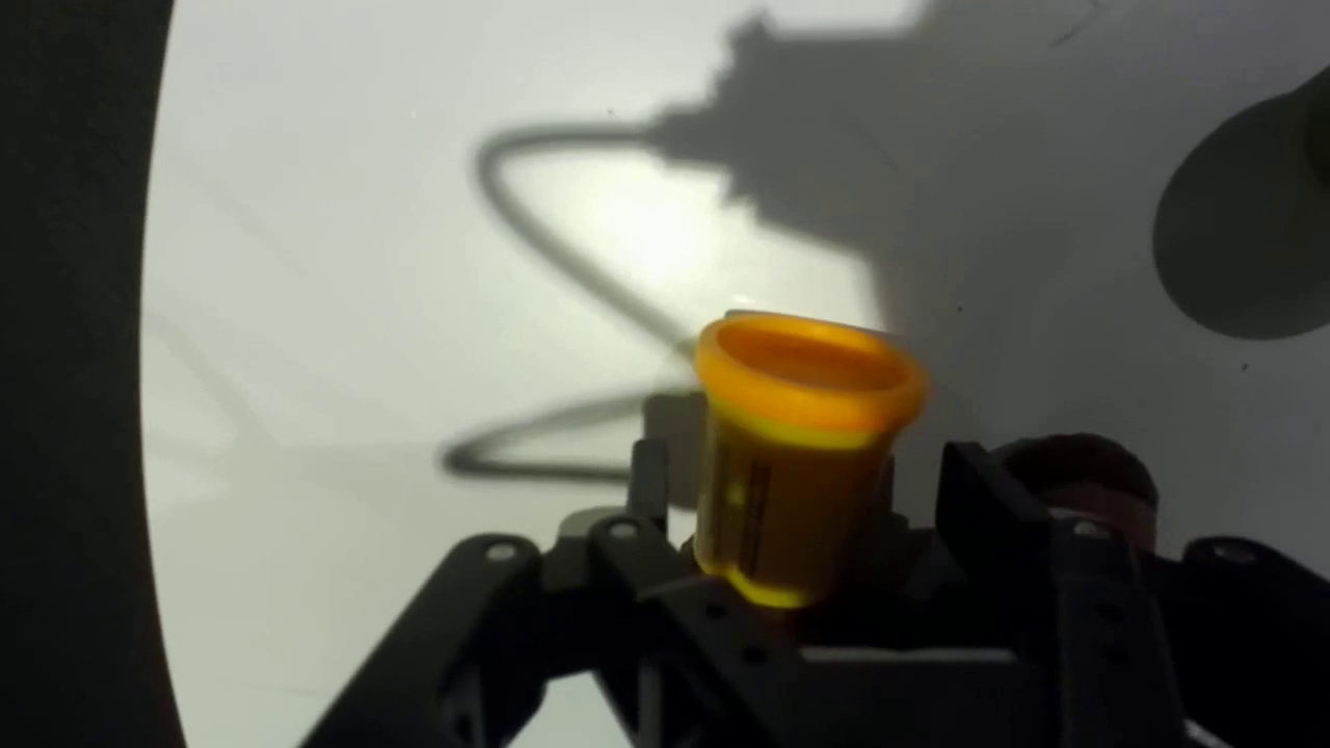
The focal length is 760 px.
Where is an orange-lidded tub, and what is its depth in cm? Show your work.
Location: (779, 510)
Opposite edges: (705, 415), (873, 497)
Size in pixels = sqrt((873 - 705)**2 + (497 - 415)**2) = 187 px
Actual size ~ 3.9 cm
Distance from the camera = focal length * actual size / size in pixels = 760 * 3.9 / 187 = 15.9 cm
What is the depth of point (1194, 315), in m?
0.181
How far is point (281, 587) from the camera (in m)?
0.235
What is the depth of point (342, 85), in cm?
19.5
